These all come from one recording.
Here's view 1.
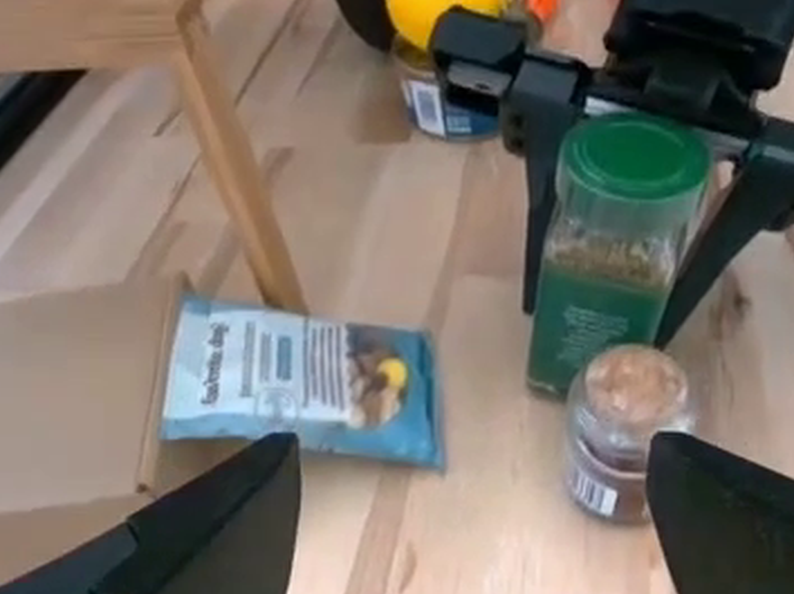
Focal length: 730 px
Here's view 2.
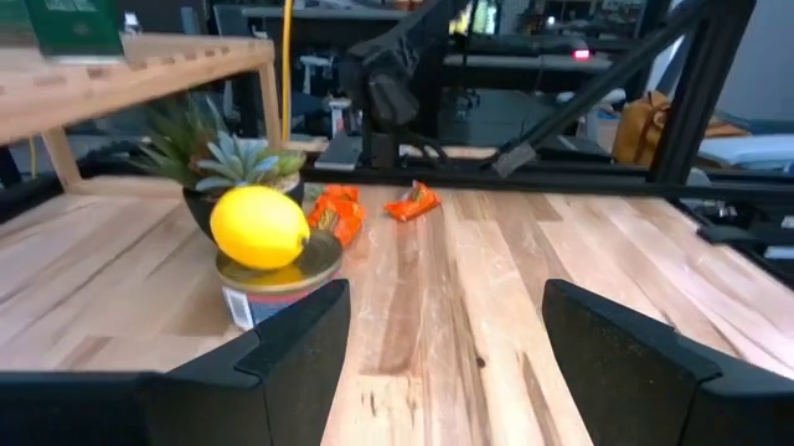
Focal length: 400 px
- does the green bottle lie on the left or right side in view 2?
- Left
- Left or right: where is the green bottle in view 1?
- Right
